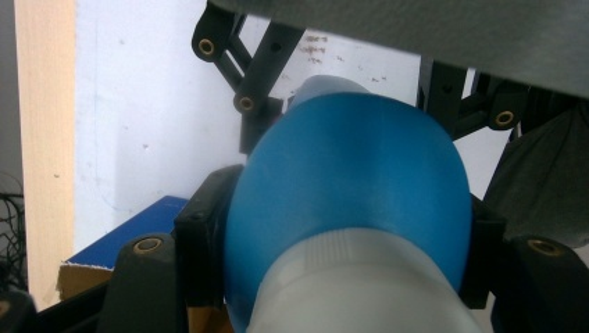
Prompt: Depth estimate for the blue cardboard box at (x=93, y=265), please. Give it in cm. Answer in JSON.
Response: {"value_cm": 23}

